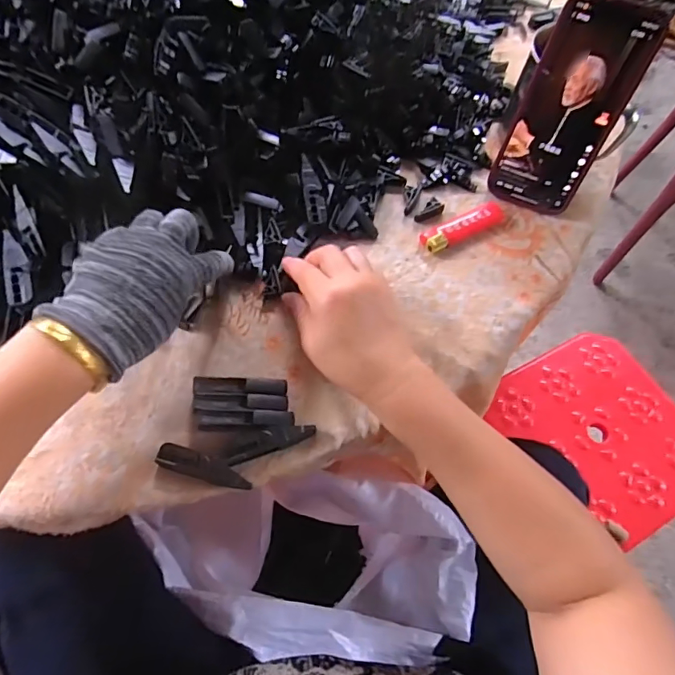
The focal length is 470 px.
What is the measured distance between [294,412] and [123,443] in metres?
0.121

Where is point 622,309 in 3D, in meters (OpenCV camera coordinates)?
(0.691, -0.067, 1.147)

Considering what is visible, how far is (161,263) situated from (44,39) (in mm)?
229

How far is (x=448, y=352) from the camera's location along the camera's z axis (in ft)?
1.220

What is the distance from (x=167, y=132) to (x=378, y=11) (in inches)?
9.18

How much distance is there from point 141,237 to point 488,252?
0.282 metres

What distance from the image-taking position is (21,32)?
36.9 centimetres

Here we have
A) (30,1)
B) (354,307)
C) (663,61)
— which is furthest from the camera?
(663,61)

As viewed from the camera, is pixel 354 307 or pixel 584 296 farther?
pixel 584 296

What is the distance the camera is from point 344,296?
0.328 metres

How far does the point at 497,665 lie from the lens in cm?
42.7

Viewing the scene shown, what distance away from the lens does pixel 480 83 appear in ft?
1.569

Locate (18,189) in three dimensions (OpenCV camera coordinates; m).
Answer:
(-0.250, -0.116, 0.370)

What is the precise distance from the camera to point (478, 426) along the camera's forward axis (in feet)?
1.087

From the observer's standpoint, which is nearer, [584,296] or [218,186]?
[218,186]

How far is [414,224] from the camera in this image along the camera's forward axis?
0.426 m

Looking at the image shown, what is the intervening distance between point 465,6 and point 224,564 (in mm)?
846

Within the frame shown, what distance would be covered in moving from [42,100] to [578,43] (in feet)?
1.357

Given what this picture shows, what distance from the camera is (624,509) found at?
2.019 feet

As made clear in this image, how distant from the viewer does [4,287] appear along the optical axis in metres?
0.339

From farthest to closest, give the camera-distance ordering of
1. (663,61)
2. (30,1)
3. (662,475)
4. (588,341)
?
(663,61), (588,341), (662,475), (30,1)

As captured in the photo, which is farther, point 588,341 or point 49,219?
point 588,341

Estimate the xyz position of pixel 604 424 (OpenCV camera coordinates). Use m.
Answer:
(0.376, 0.123, 0.664)
